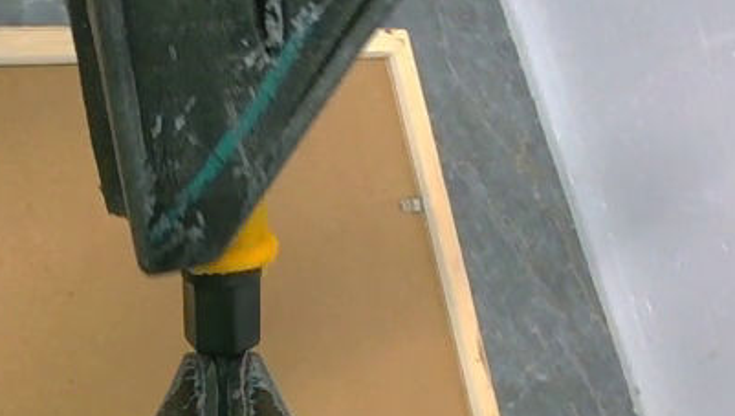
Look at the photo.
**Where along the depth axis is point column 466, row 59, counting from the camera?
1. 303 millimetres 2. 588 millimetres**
2

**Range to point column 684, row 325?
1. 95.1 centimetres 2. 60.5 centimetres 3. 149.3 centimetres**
2

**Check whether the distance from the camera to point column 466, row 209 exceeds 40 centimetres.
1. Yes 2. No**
1

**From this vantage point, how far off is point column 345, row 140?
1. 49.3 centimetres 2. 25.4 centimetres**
1

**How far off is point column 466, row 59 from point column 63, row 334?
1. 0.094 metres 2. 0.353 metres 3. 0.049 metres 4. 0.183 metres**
2

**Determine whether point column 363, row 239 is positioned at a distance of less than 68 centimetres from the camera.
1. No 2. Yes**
2

